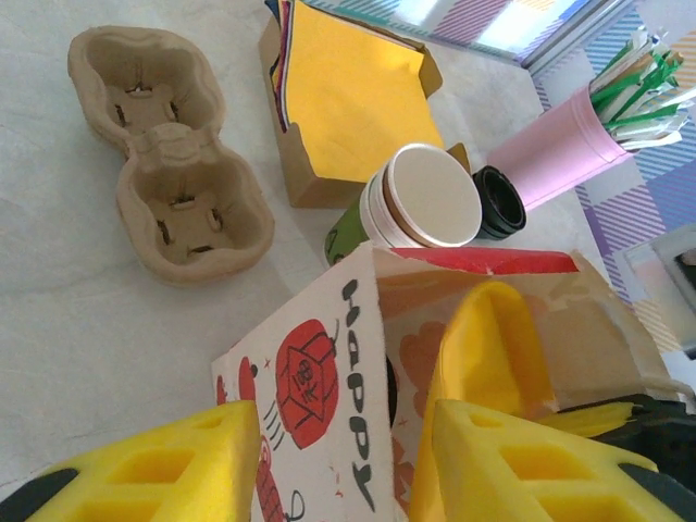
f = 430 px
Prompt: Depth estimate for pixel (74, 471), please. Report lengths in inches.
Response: In this image, the depth of pixel (74, 471) is roughly 2.5 in.

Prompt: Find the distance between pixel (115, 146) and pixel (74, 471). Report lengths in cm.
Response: In the real scene, pixel (115, 146) and pixel (74, 471) are separated by 30.5 cm, point to point.

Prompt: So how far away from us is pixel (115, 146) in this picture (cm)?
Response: From the lens, pixel (115, 146) is about 31.4 cm away.

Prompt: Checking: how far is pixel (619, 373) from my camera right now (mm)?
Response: The range from the camera to pixel (619, 373) is 183 mm.

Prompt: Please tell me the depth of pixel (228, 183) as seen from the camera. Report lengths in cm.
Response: Pixel (228, 183) sits 35.1 cm from the camera.

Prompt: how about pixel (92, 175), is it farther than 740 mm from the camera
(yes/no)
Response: No.

